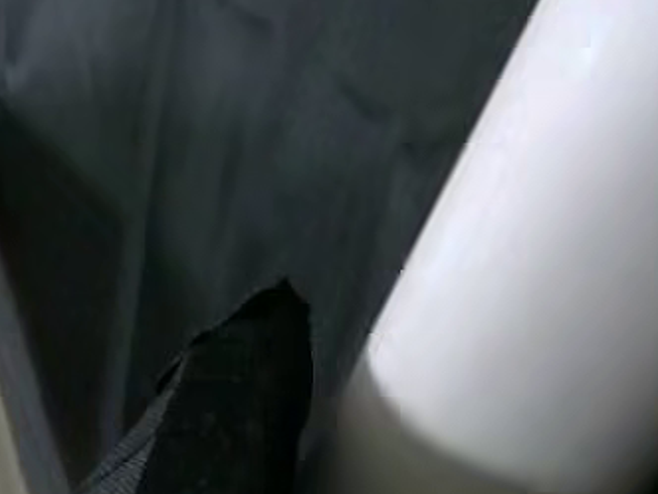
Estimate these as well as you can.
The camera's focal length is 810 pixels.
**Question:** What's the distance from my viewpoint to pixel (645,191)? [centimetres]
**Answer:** Maybe 6.3 centimetres.

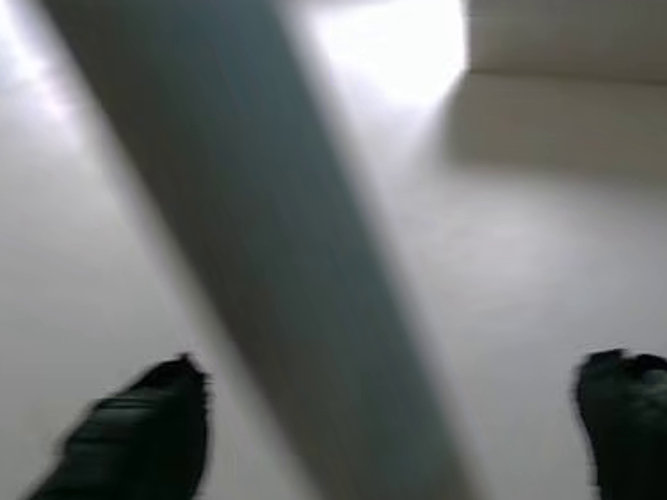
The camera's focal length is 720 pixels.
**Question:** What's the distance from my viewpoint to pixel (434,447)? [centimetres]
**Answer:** Maybe 9.0 centimetres.

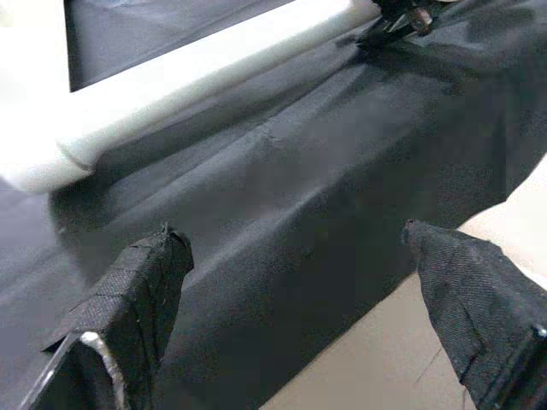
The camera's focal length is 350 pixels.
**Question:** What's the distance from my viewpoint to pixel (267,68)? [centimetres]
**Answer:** Maybe 24.8 centimetres.

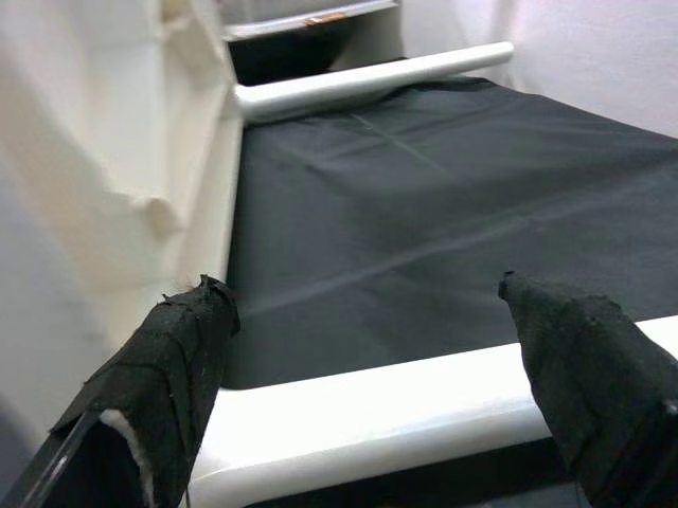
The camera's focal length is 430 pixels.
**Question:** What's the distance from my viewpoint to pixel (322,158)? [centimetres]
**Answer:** Maybe 49.0 centimetres.

